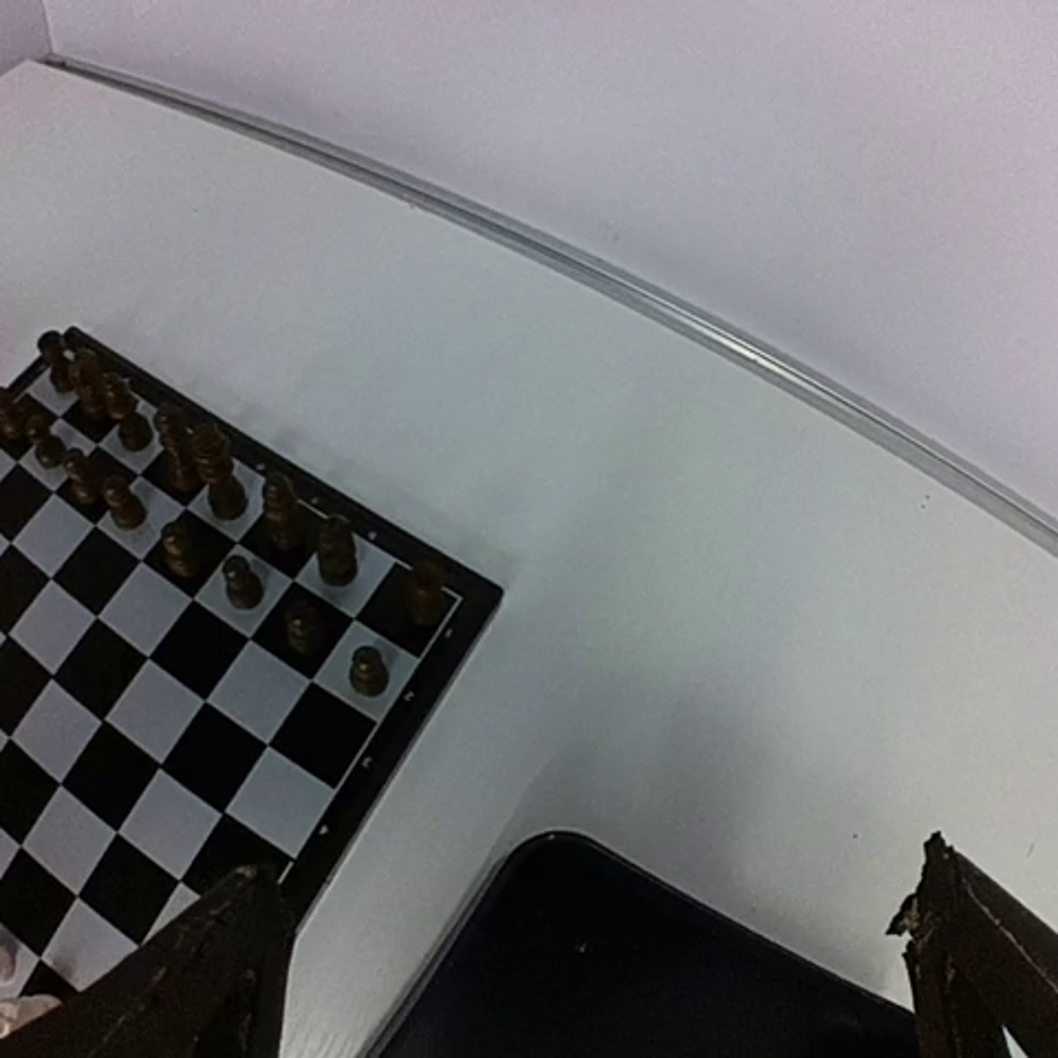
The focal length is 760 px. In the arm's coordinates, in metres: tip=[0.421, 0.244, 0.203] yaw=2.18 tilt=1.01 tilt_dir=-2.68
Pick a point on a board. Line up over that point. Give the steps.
Board: pixel (122, 732)
Where the gripper would land: (491, 926)
Gap right in the image ≈ -0.149 m
Gap up in the image ≈ 0.060 m
Image right, in the arm's axes = (cos(yaw), sin(yaw)) = (cos(2.18), sin(2.18)) = (-0.572, 0.820)
Image up, in the arm's axes = (-sin(yaw), cos(yaw)) = (-0.820, -0.572)
Move = gap right × image right + gap up × image up = -0.149 × (-0.572, 0.820) + 0.060 × (-0.820, -0.572) = (0.036, -0.156) m
Target = tip + move = (0.421, 0.244) + (0.036, -0.156) = (0.457, 0.088) m
Distance to move = √(0.036² + (-0.156)²) = 0.160 m
Lined up before the move (within 0.02 m)? 0.160 ≥ 0.02, so no
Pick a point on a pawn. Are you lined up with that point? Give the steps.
Pawn: pixel (241, 583)
Where the gripper would land: (491, 926)
Gap right in the image ≈ -0.104 m
Gap up in the image ≈ 0.122 m
Image right, in the arm's axes = (cos(yaw), sin(yaw)) = (cos(2.18), sin(2.18)) = (-0.572, 0.820)
Image up, in the arm's axes = (-sin(yaw), cos(yaw)) = (-0.820, -0.572)
Move = gap right × image right + gap up × image up = -0.104 × (-0.572, 0.820) + 0.122 × (-0.820, -0.572) = (-0.041, -0.155) m
Target = tip + move = (0.421, 0.244) + (-0.041, -0.155) = (0.380, 0.089) m
Distance to move = √((-0.041)² + (-0.155)²) = 0.160 m
Lined up (within 0.02 m)? 0.160 ≥ 0.02, so no
